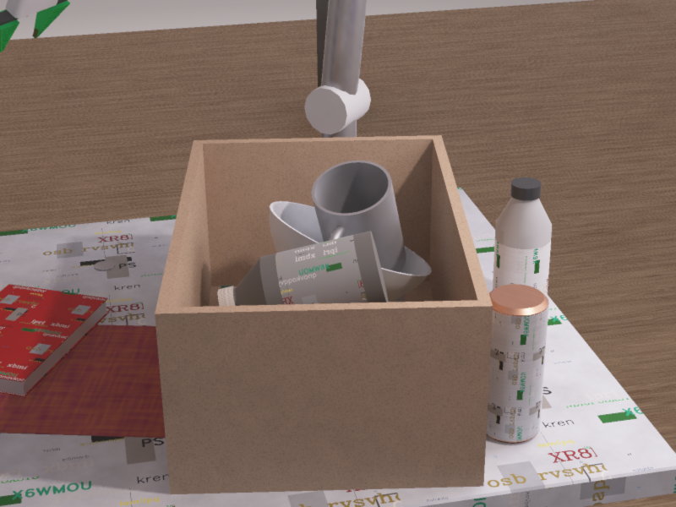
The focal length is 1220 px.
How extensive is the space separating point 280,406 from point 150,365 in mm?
259

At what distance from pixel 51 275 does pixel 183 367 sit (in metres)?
0.469

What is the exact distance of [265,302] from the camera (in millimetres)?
1021

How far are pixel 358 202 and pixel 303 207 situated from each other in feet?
0.188

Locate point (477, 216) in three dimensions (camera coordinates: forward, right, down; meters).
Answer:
(1.512, 0.173, -0.045)

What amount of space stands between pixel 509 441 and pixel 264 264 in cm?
26.5

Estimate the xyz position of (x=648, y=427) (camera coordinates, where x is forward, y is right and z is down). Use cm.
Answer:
(109.2, 27.7, 15.6)

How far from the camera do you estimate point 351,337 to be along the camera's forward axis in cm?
95.2

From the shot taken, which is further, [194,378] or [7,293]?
[7,293]

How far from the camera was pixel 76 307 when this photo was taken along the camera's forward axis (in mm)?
1271

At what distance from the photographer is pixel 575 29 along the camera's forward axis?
5.493 m

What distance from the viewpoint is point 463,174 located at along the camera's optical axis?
394.7cm

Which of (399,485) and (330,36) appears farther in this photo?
(330,36)

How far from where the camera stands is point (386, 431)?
99.1cm

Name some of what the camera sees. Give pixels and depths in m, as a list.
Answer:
- can [516,362]: 1.032 m
- mug [357,195]: 1.208 m

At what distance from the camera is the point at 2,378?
3.759 feet

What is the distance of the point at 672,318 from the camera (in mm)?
3070

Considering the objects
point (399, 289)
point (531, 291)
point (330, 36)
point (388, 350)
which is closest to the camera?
point (388, 350)
